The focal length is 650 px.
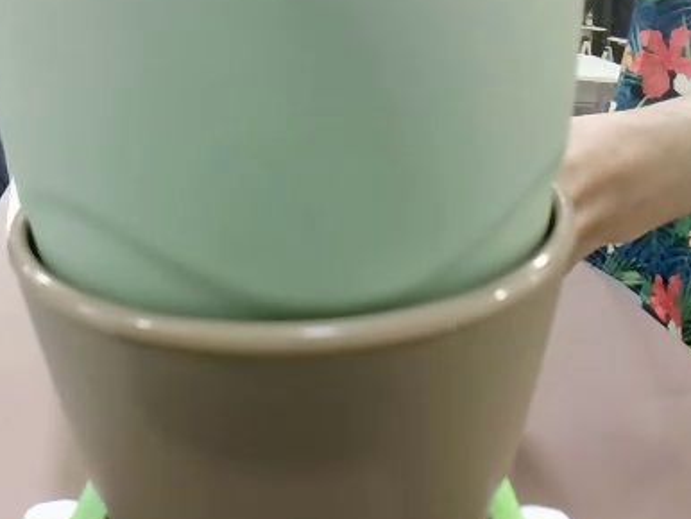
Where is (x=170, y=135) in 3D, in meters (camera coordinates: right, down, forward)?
(-0.016, -0.011, 0.056)

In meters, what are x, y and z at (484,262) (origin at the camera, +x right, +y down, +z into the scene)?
(0.015, 0.000, 0.070)

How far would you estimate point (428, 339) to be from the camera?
0.064m

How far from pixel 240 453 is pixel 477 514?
0.140ft

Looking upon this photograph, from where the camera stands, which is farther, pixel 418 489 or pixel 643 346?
pixel 643 346

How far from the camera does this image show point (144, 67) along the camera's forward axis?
0.175 feet

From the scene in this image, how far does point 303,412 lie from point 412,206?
2.4cm

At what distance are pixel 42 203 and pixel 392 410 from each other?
4.5cm

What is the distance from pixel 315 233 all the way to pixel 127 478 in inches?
1.67

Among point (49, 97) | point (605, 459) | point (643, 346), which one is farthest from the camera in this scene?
point (643, 346)

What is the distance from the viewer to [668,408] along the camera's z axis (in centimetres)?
40.2

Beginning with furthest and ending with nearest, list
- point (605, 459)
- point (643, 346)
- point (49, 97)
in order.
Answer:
point (643, 346)
point (605, 459)
point (49, 97)

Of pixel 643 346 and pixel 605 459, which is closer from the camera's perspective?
pixel 605 459

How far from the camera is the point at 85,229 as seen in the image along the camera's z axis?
0.210ft

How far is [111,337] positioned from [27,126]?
0.080 feet

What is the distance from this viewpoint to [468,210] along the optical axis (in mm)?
65

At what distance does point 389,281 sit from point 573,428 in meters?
0.369

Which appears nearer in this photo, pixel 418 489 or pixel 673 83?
pixel 418 489

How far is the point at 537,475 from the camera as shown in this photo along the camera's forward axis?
35.0 centimetres

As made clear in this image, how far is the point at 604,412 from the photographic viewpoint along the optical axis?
401 millimetres

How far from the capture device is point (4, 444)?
34.4cm

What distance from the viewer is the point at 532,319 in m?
0.073

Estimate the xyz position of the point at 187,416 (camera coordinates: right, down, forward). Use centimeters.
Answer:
(-1.7, 1.7, 6.6)
